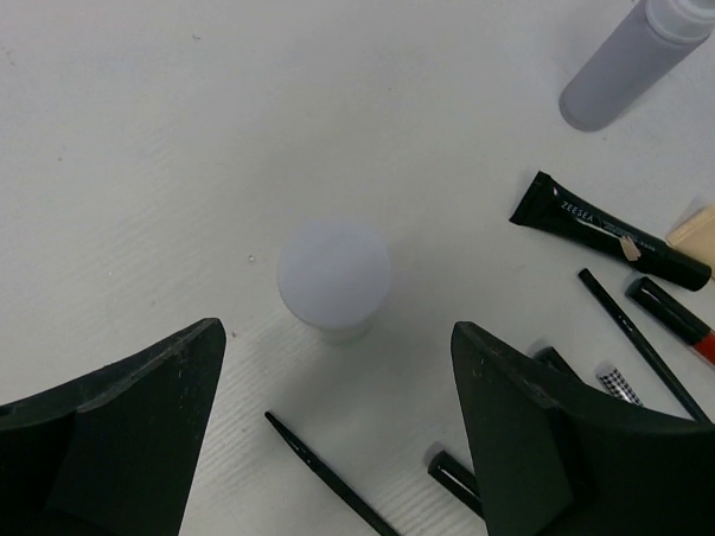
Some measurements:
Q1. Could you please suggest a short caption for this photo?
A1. Gripper above cosmetics on a pale surface

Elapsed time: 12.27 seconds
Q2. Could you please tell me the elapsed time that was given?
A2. The elapsed time given was 12.27 seconds.

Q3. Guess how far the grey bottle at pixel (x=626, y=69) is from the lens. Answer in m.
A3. 0.206 m

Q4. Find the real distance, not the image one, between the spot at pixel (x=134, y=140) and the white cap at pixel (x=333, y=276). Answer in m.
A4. 0.181 m

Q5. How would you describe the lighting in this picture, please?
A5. Rather dim, with soft shadows

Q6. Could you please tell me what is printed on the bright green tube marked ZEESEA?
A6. The tube marked ZEESEA is actually black rather than bright green, and the rest of its print is too small to read clearly.

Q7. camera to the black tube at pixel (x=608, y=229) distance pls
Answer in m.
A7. 0.225 m

